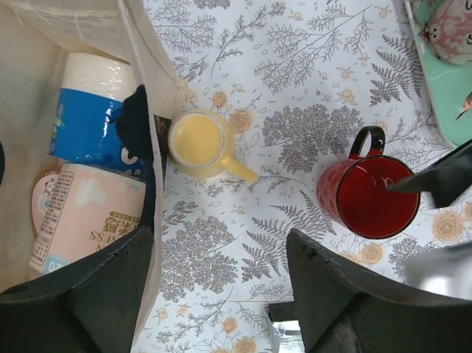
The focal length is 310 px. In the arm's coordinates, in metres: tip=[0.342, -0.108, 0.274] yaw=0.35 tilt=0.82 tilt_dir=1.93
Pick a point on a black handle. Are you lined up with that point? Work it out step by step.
Black handle: at (378, 137)
Going straight down, the gripper lands at: (221, 198)
Error right in the image ~ 0.167 m
Error up in the image ~ 0.071 m
Image right, in the arm's axes = (cos(yaw), sin(yaw)) = (cos(0.35), sin(0.35)) = (0.939, 0.343)
Image up, in the arm's axes = (-sin(yaw), cos(yaw)) = (-0.343, 0.939)
Move = error right * image right + error up * image up = 0.167 * (0.939, 0.343) + 0.071 * (-0.343, 0.939) = (0.132, 0.124) m
Goal = tip + move = (0.342, -0.108) + (0.132, 0.124) = (0.474, 0.016) m
Distance to move = sqrt(0.132**2 + 0.124**2) = 0.181 m
Lined up (within 0.02 m)? 0.181 >= 0.02, so no
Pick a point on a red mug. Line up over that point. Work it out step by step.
Red mug: at (354, 195)
Going straight down, the gripper lands at: (221, 198)
Error right in the image ~ 0.169 m
Error up in the image ~ 0.006 m
Image right, in the arm's axes = (cos(yaw), sin(yaw)) = (cos(0.35), sin(0.35)) = (0.939, 0.343)
Image up, in the arm's axes = (-sin(yaw), cos(yaw)) = (-0.343, 0.939)
Move = error right * image right + error up * image up = 0.169 * (0.939, 0.343) + 0.006 * (-0.343, 0.939) = (0.157, 0.064) m
Goal = tip + move = (0.342, -0.108) + (0.157, 0.064) = (0.499, -0.044) m
Distance to move = sqrt(0.157**2 + 0.064**2) = 0.170 m
Lined up before the move (within 0.02 m)? 0.170 >= 0.02, so no
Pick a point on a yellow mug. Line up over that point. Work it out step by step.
Yellow mug: at (200, 135)
Going straight down, the gripper lands at: (221, 198)
Error right in the image ~ -0.020 m
Error up in the image ~ 0.068 m
Image right, in the arm's axes = (cos(yaw), sin(yaw)) = (cos(0.35), sin(0.35)) = (0.939, 0.343)
Image up, in the arm's axes = (-sin(yaw), cos(yaw)) = (-0.343, 0.939)
Move = error right * image right + error up * image up = -0.020 * (0.939, 0.343) + 0.068 * (-0.343, 0.939) = (-0.042, 0.057) m
Goal = tip + move = (0.342, -0.108) + (-0.042, 0.057) = (0.300, -0.051) m
Distance to move = sqrt((-0.042)**2 + 0.057**2) = 0.071 m
Lined up before the move (within 0.02 m)? 0.071 >= 0.02, so no
